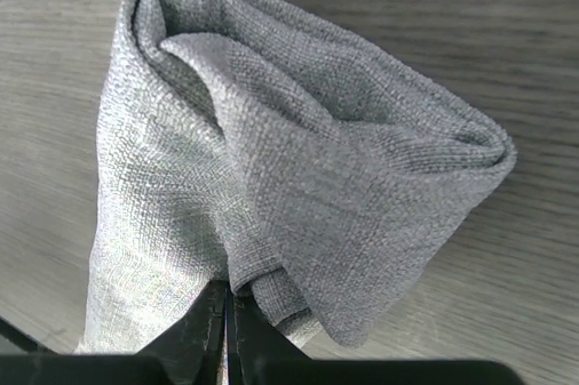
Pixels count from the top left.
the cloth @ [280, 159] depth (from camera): 9.1 cm
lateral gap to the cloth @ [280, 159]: 1.3 cm right
